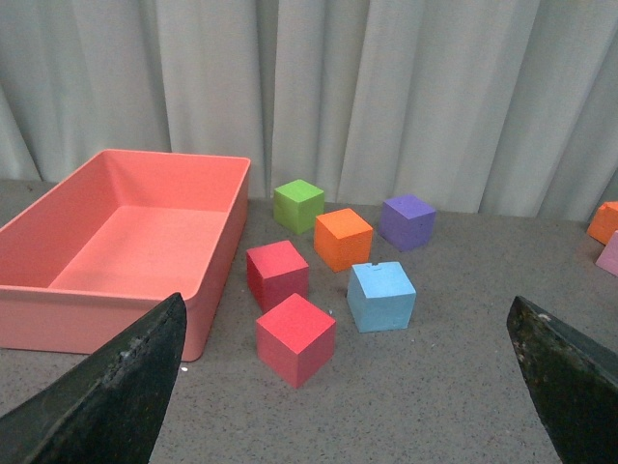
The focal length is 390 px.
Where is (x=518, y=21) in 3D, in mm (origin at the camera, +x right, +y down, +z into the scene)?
(299, -308, 544)

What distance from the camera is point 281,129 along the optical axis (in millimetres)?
651

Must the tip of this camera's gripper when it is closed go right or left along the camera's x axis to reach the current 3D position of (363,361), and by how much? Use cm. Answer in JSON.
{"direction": "right", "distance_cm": 5.1}

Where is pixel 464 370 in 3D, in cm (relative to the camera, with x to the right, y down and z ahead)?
(17.4, 14.8, 42.6)

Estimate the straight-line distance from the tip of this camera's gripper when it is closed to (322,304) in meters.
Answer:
0.405

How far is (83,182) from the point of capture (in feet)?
1.883

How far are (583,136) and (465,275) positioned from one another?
342 millimetres

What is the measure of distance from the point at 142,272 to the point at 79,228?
0.413 ft

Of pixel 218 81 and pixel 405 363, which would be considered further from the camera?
pixel 218 81

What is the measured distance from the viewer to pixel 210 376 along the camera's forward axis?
0.404 meters

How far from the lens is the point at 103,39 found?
59.4cm

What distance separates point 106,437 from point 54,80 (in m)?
0.780

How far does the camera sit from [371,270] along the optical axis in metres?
0.471

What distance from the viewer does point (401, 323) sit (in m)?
0.466

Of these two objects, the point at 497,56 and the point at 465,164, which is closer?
the point at 497,56

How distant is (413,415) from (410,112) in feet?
1.541

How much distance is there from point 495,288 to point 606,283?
17.8 cm

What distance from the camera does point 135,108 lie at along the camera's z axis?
0.663m

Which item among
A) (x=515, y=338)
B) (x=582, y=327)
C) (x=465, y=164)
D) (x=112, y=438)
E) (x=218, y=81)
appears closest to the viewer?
(x=112, y=438)

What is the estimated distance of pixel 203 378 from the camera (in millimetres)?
402

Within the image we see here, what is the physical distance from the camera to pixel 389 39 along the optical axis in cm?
55.9

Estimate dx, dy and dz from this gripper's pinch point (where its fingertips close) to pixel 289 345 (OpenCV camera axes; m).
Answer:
(-0.029, 0.085, 0.269)

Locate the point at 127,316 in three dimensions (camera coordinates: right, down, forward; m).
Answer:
(-0.174, 0.076, 0.370)

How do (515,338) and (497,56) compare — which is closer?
(515,338)

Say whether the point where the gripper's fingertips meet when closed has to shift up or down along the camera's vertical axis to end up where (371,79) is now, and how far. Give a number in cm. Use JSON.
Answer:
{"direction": "up", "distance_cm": 26.1}

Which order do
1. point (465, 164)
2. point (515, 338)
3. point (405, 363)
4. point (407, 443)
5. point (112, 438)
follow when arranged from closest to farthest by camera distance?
point (112, 438)
point (515, 338)
point (407, 443)
point (405, 363)
point (465, 164)

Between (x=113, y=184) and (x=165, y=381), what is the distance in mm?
656
